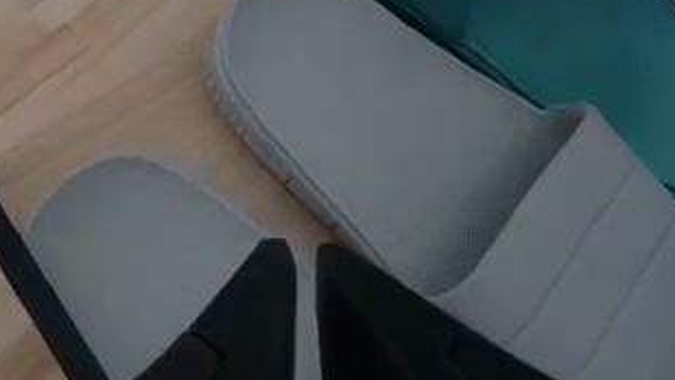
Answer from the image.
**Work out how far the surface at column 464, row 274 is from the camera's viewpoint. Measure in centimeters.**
26.8 cm

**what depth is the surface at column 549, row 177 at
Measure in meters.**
0.256 m

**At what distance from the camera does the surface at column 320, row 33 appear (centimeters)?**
28.7 cm

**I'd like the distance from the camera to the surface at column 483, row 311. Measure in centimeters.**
23.7 cm

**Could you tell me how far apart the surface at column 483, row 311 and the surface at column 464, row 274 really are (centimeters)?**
3.2 cm

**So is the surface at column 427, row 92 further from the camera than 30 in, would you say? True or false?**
False

